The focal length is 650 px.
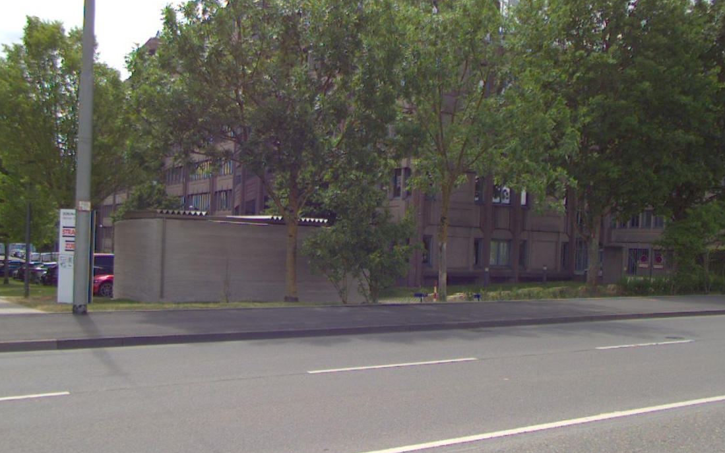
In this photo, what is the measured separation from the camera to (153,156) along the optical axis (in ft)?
51.5

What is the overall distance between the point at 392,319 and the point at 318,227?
14.4 feet

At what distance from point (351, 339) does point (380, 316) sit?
8.29ft

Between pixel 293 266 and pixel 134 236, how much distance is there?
4.75m

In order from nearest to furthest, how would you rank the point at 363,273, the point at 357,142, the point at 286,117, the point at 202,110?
the point at 202,110 → the point at 286,117 → the point at 357,142 → the point at 363,273

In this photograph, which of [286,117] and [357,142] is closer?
[286,117]

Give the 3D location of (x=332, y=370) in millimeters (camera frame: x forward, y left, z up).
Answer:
(8136, 400, -1753)

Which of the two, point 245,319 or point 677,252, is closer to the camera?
point 245,319

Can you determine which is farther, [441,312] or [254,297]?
[254,297]

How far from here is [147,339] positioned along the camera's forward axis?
10.3 metres

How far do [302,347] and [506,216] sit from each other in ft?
104

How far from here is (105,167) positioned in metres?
17.1

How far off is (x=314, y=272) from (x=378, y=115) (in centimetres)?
587

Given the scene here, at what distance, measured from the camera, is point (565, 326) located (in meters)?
14.4

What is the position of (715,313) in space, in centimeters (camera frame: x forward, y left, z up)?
(1897, -959, -232)

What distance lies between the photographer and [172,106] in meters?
13.6

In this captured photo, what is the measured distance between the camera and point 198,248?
17675mm

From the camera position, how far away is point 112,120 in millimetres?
17400

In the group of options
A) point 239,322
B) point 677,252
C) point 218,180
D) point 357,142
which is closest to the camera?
point 239,322

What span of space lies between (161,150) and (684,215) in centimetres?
2151

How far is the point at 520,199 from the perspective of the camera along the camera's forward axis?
41.3 m

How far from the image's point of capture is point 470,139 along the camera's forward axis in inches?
797

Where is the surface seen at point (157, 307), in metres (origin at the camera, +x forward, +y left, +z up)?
(13.07, 4.26, -1.61)
